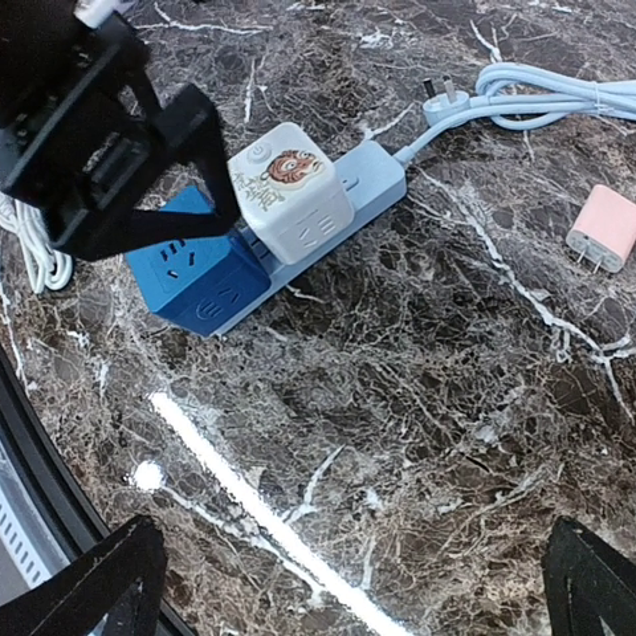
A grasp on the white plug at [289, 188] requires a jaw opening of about 5.6 centimeters.
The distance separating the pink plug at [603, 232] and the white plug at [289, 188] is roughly 19.4 centimeters.
